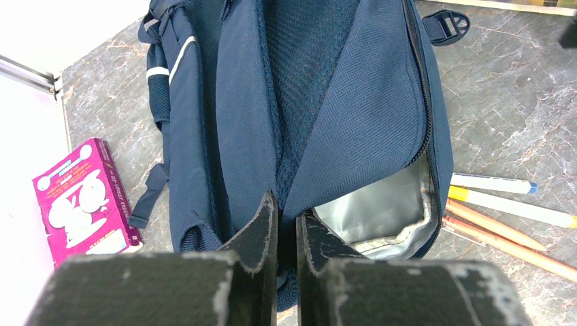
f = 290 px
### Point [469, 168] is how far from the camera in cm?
31 centimetres

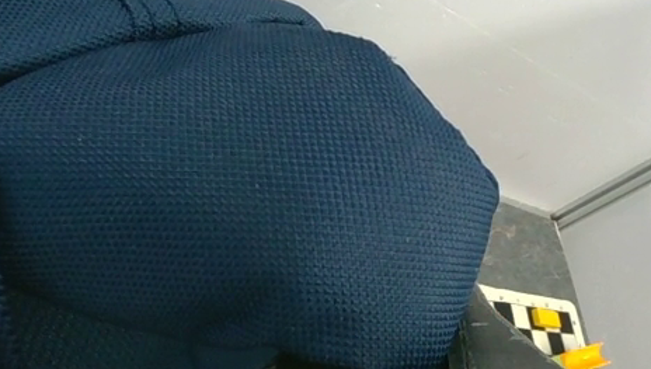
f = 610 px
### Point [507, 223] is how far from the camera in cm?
96 centimetres

